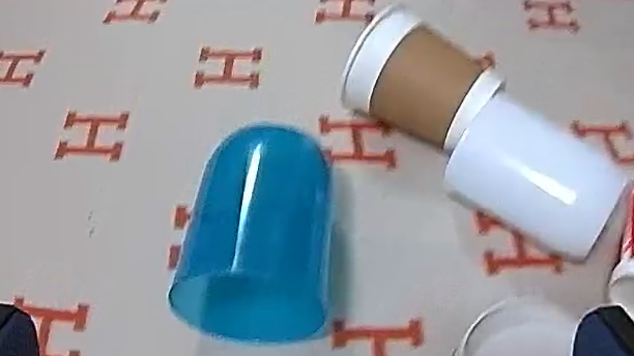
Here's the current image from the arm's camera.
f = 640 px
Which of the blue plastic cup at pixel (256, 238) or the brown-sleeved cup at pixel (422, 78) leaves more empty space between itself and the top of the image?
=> the blue plastic cup
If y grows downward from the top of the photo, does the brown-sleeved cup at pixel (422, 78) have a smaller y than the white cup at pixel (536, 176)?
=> yes
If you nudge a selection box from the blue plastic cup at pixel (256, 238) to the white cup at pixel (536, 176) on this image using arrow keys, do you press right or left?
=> right
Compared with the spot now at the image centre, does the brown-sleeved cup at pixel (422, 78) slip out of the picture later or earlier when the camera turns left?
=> earlier
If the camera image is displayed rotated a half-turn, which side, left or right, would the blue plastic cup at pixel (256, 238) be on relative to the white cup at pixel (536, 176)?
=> right
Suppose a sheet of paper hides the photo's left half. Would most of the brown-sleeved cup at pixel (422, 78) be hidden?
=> no
